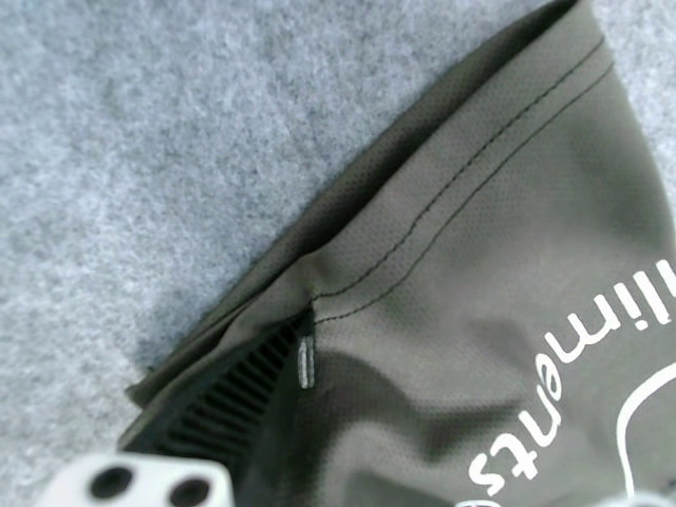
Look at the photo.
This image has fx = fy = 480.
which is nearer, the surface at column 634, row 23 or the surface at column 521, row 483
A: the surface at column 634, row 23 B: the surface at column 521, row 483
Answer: A
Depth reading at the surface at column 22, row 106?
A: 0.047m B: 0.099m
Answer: B
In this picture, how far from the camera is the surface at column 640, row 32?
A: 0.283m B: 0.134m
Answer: B
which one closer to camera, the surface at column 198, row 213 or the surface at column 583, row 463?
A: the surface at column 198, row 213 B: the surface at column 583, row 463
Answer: A
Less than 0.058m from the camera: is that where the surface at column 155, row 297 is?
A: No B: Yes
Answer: A
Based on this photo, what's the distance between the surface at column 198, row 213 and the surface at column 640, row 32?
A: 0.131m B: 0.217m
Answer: A
